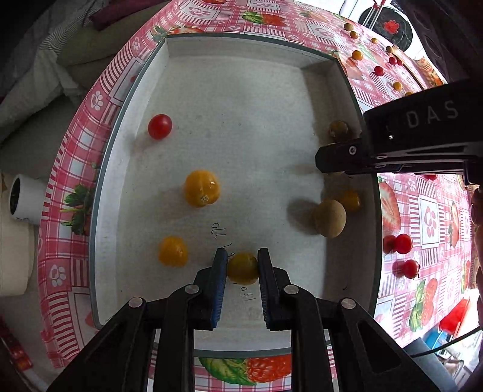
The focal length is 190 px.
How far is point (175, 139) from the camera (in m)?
0.144
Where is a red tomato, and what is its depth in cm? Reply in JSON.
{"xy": [160, 127], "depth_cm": 12.7}
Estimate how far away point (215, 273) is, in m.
0.086
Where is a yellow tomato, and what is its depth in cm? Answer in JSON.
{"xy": [243, 267], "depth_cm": 10.6}
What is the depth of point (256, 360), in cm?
11.8
